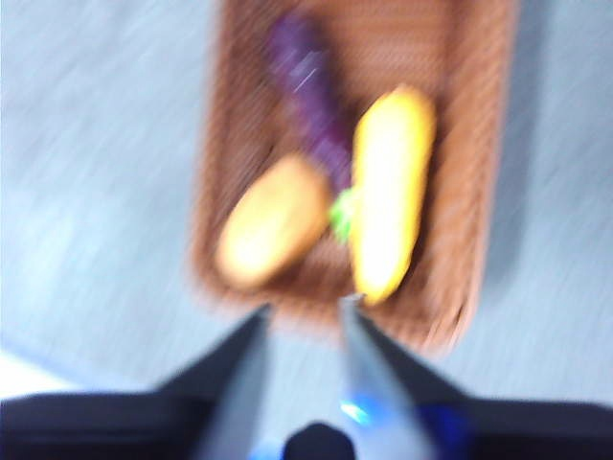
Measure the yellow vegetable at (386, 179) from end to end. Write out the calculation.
Physical size ≈ 16.4 cm
Opposite edges: (367, 303), (402, 86)
Apparent size = √((402 − 367)² + (303 − 86)²) = 220 px
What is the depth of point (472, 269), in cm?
24.7
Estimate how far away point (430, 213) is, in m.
0.296
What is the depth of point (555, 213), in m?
0.285
